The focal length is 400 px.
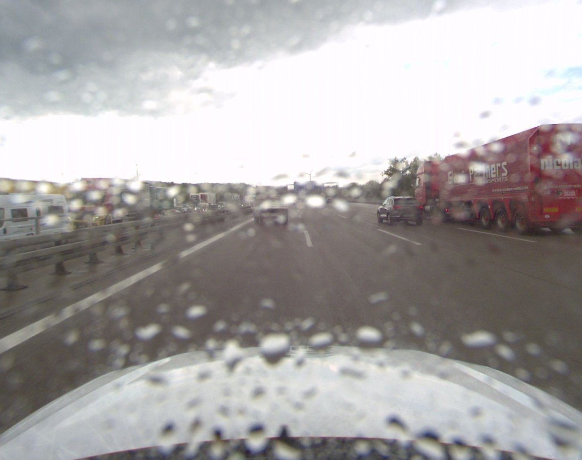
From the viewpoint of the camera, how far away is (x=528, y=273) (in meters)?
7.55

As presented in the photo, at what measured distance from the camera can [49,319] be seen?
5.17 m

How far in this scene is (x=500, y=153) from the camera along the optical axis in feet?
53.0

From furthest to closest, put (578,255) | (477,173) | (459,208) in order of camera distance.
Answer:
(459,208), (477,173), (578,255)

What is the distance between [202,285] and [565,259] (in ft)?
25.9

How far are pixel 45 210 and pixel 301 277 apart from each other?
13.6 meters

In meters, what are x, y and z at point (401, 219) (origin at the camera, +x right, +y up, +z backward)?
(5.40, 0.56, -19.50)

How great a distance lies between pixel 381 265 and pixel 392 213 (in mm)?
11474

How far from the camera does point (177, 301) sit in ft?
19.6

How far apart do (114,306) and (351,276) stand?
404cm

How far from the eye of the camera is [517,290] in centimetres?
627

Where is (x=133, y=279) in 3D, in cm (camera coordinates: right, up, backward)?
(-297, -91, -764)

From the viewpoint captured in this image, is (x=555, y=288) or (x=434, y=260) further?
(x=434, y=260)

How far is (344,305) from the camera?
565cm

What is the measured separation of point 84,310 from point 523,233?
14.6 m

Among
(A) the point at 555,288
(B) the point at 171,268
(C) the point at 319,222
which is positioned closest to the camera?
(A) the point at 555,288

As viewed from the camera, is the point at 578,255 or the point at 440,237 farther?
the point at 440,237

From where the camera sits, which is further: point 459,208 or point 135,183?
point 135,183

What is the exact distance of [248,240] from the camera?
14.1 m

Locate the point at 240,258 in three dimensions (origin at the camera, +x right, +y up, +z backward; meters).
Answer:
(-1.25, -0.68, -10.05)

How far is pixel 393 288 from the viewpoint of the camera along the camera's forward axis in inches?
257

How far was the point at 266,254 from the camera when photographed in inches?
418

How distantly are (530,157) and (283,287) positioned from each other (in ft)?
37.4
